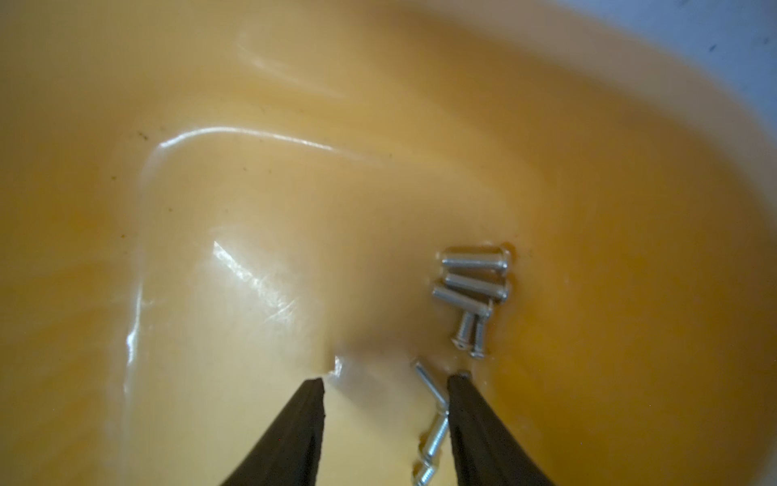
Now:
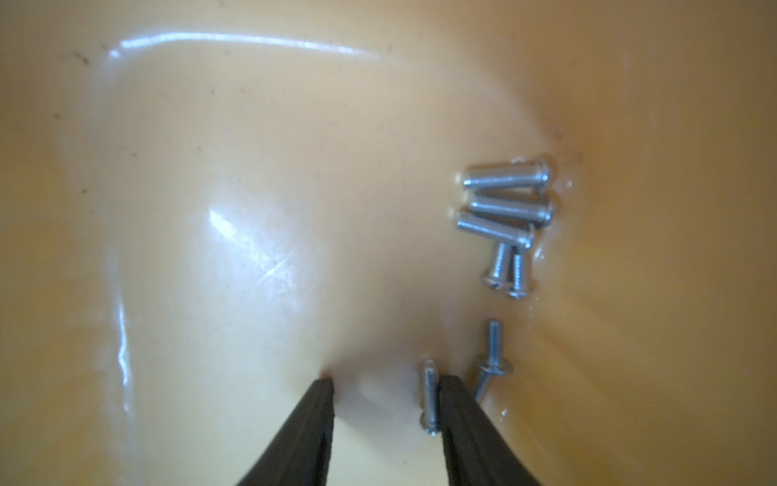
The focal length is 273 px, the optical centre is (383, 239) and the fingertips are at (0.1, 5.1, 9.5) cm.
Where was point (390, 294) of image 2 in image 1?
[374, 345]
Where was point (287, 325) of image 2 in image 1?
[280, 363]
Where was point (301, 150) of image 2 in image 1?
[309, 223]
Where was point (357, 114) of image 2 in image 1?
[359, 202]
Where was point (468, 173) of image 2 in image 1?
[446, 254]
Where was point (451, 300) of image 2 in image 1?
[423, 353]
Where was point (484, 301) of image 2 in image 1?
[450, 357]
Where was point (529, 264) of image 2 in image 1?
[488, 331]
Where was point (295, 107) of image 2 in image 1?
[309, 190]
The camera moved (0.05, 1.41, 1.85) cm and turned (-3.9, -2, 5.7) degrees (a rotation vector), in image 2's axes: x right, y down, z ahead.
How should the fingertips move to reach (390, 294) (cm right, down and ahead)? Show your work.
Match in image 1: (374, 345)
Lens distortion: small, but non-square pixels can throw off triangulation
Depth ≈ 9.1 cm
Right of the camera = (x − centre x) × depth / focal length = (390 − 383) × 9.1 / 273 = 0.2 cm
Down from the camera = (y − centre y) × depth / focal length = (294 − 239) × 9.1 / 273 = 1.8 cm
From the fingertips = (right, down, depth) − fingertips = (0.2, 1.8, 9.1) − (0.1, 5.1, 9.5) = (0.1, -3.3, -0.4) cm
If I closed now, would that point be between the fingertips? no
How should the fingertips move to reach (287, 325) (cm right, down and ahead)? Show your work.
Match in image 1: (280, 363)
Lens distortion: small, but non-square pixels can throw off triangulation
Depth ≈ 9.2 cm
Right of the camera ≈ -3.2 cm
Down from the camera ≈ 2.7 cm
From the fingertips = (right, down, depth) − fingertips = (-3.2, 2.7, 9.2) − (0.1, 5.1, 9.5) = (-3.3, -2.4, -0.3) cm
If I closed now, would that point be between the fingertips? no
